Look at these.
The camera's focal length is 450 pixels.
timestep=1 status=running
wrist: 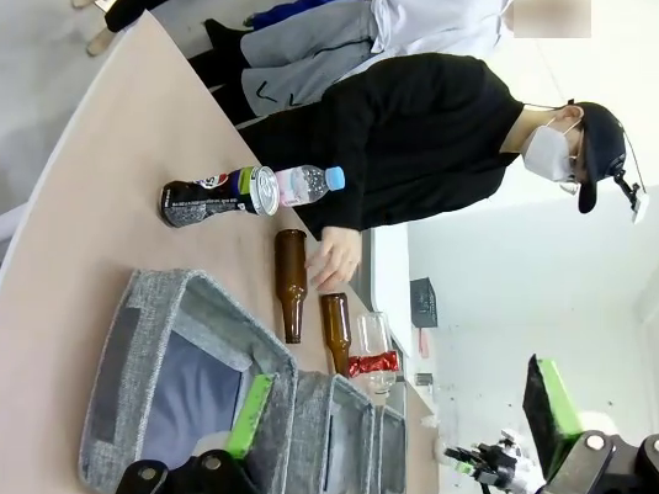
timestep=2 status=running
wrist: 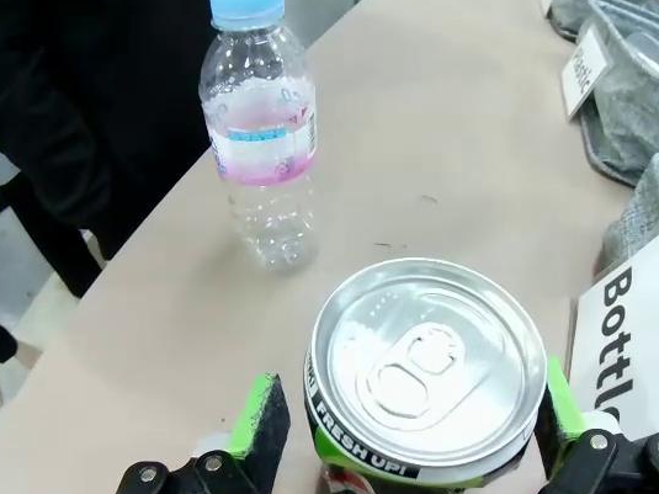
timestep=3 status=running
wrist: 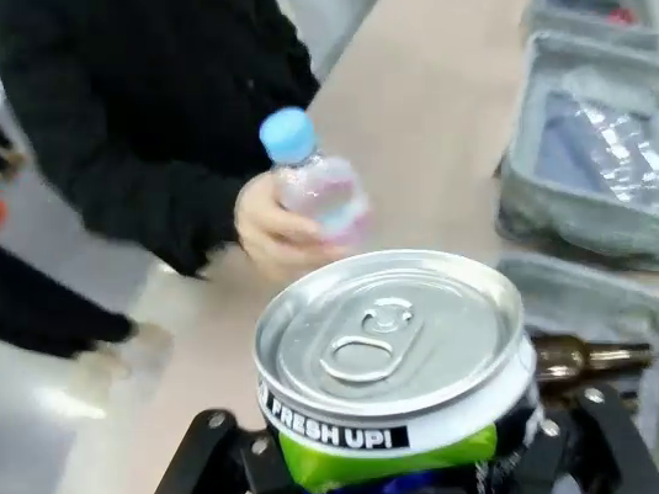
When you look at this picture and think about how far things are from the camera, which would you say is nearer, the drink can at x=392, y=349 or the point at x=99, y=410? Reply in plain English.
Between the point at x=99, y=410 and the drink can at x=392, y=349, the nearer to the camera turns out to be the drink can at x=392, y=349.
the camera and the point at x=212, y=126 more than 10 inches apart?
yes
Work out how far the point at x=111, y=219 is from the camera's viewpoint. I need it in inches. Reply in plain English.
The distance between the lens and the point at x=111, y=219 is 17.9 inches.
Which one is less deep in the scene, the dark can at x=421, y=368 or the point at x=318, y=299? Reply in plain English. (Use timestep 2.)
From the camera's viewpoint, the closer of the dark can at x=421, y=368 and the point at x=318, y=299 is the dark can at x=421, y=368.
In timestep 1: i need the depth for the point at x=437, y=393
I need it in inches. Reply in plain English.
The distance between the lens and the point at x=437, y=393 is 140.8 inches.
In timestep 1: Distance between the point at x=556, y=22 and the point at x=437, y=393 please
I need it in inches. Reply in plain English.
The point at x=556, y=22 and the point at x=437, y=393 sit about 122.4 inches from each other.
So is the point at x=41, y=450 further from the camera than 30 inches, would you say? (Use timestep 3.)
yes
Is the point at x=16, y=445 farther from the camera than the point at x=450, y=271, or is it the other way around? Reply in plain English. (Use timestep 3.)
Of the point at x=16, y=445 and the point at x=450, y=271, the camera is farther from the point at x=16, y=445.
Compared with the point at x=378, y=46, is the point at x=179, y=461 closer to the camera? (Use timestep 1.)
yes
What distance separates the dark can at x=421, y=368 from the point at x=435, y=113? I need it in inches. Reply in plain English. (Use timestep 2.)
The direct distance between the dark can at x=421, y=368 and the point at x=435, y=113 works out to 13.7 inches.
